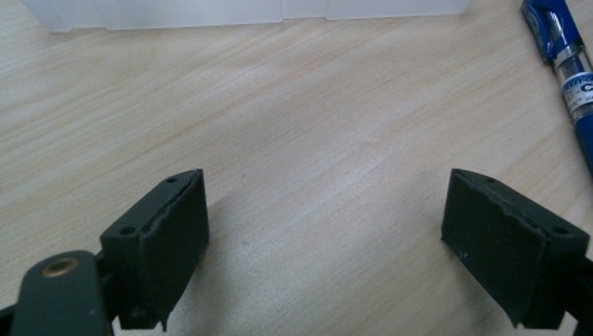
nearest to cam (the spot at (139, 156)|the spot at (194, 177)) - The spot at (194, 177)
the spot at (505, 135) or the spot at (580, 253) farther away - The spot at (505, 135)
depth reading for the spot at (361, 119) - 12.5 centimeters
